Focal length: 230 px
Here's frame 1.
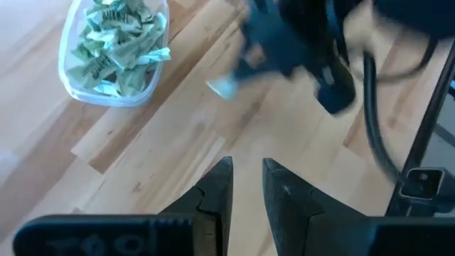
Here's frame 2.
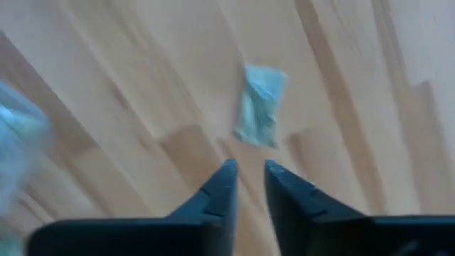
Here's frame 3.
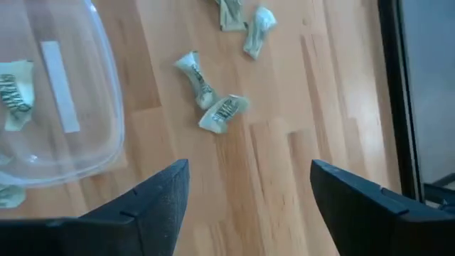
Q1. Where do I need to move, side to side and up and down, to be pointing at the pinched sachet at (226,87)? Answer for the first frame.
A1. left 1.4 centimeters, up 0.6 centimeters

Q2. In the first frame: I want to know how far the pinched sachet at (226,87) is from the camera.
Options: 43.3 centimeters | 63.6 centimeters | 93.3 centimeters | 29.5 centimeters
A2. 29.5 centimeters

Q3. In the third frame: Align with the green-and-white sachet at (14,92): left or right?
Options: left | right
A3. left

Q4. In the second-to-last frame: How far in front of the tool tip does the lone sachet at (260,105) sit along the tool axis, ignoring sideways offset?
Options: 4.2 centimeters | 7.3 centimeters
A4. 7.3 centimeters

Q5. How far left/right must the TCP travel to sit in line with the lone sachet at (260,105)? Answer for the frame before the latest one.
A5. right 1.3 centimeters

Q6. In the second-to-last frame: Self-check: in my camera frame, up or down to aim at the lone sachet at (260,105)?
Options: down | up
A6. up

